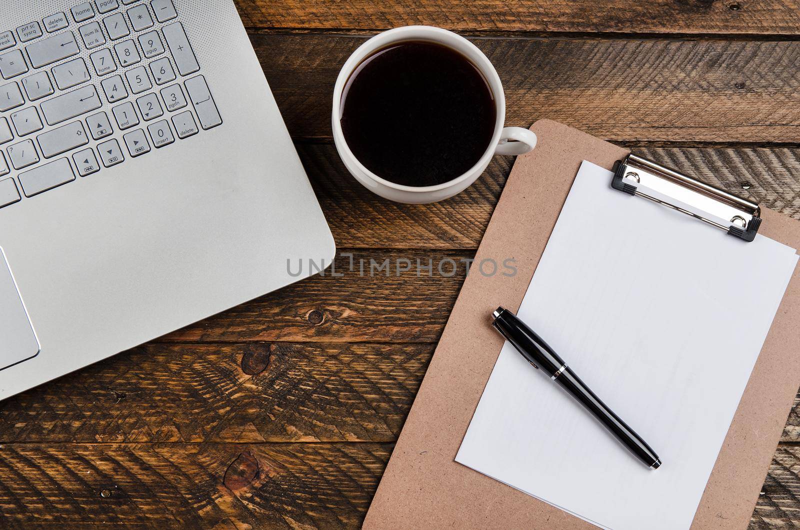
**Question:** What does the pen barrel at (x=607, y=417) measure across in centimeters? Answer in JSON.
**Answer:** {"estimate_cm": 1}

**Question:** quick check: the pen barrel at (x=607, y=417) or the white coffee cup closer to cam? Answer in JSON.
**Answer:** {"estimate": "white coffee cup"}

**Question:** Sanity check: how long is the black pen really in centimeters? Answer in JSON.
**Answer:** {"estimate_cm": 14}

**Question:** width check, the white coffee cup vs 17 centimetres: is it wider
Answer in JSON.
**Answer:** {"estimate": false}

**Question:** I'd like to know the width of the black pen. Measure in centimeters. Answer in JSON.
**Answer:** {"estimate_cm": 1}

